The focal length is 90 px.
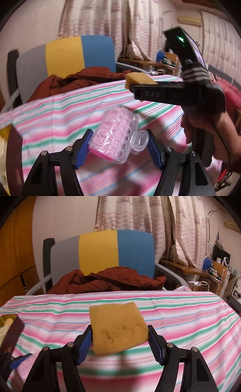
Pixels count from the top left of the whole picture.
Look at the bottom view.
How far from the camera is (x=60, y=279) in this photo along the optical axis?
1.602 ft

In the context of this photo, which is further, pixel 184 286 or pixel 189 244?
pixel 189 244

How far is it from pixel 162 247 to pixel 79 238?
930 mm

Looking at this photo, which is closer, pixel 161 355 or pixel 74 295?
pixel 161 355

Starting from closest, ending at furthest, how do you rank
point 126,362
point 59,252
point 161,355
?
point 161,355 → point 126,362 → point 59,252

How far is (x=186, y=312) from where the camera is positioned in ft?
0.828

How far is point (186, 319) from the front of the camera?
22.8cm

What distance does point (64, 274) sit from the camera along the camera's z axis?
80.0 cm

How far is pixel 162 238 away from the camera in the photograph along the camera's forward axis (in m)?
0.816

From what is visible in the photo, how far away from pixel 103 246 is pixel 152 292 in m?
0.672

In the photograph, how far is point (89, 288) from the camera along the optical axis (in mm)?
444

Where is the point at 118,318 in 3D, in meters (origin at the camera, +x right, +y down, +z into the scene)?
(-0.001, 0.019, 0.105)

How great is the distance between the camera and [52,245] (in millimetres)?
748

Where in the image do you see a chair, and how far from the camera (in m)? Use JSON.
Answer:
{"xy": [98, 253], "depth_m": 0.756}

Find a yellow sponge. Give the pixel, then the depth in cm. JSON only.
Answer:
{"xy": [119, 328], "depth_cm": 9.7}

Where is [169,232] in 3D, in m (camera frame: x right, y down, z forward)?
(0.605, -0.840, 0.762)

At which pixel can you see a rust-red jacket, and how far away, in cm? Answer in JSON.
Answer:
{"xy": [108, 282], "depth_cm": 46.2}

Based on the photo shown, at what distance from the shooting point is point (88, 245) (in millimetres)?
722

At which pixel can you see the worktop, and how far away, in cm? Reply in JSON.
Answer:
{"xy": [180, 317], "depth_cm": 23.8}

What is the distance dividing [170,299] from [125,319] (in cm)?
28.1

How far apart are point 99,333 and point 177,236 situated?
1273mm
